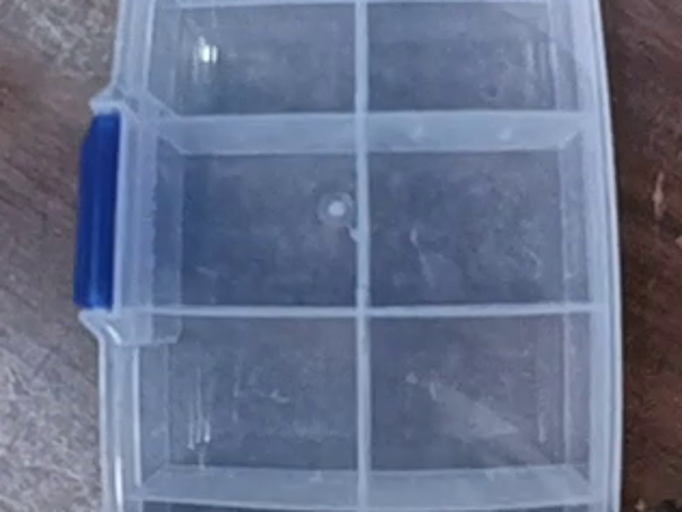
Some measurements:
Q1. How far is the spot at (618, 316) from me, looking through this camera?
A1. Around 101 mm.

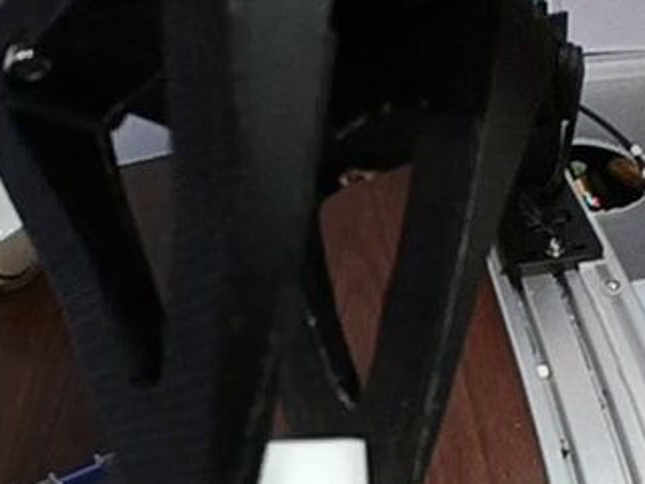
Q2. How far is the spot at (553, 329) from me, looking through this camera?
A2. Around 395 mm.

